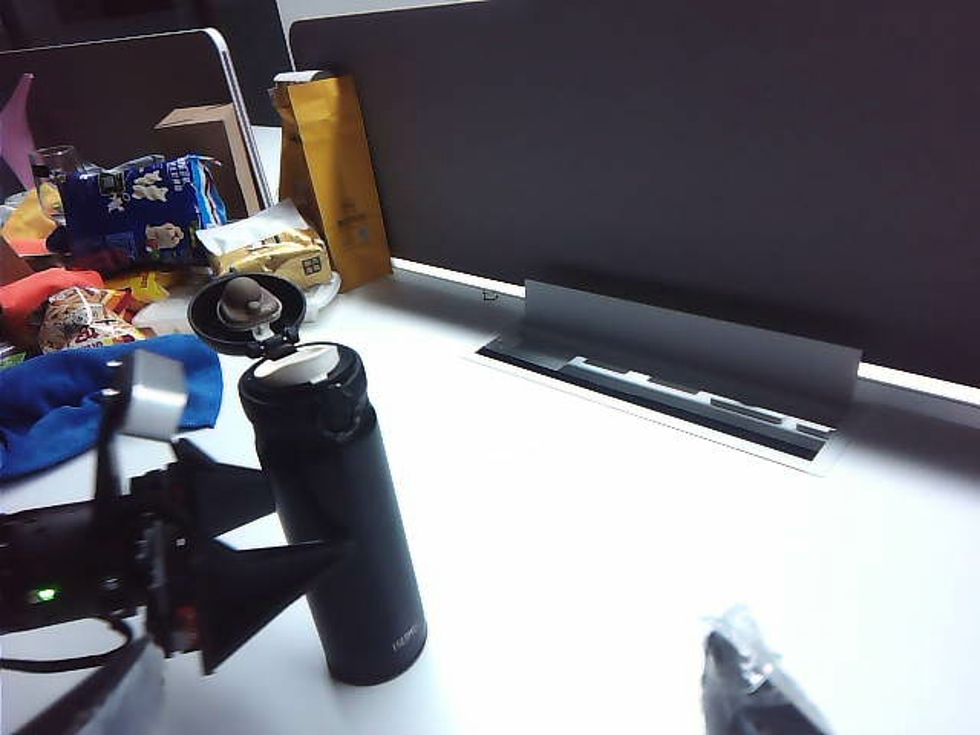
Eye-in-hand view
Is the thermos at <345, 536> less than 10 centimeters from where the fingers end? No.
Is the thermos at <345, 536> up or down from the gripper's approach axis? Down.
